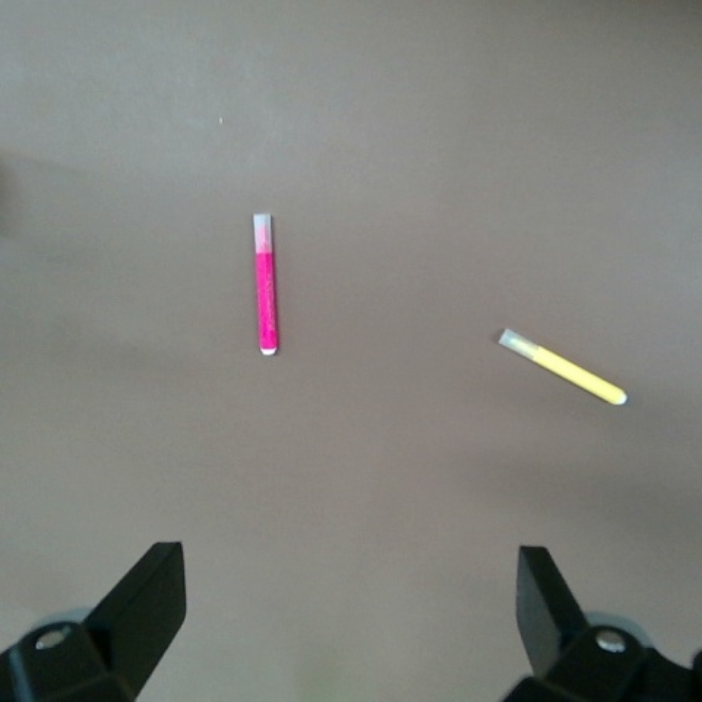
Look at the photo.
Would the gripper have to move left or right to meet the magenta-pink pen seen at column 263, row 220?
left

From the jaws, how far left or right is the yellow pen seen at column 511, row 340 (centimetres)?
right by 12.3cm

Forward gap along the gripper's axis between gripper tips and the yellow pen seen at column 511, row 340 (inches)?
~14.8in

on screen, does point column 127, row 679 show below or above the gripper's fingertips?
below

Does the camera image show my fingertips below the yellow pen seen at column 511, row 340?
yes

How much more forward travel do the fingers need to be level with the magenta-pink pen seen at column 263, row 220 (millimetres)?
~378mm

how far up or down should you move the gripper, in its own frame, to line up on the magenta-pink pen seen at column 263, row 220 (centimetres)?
up by 14.0cm

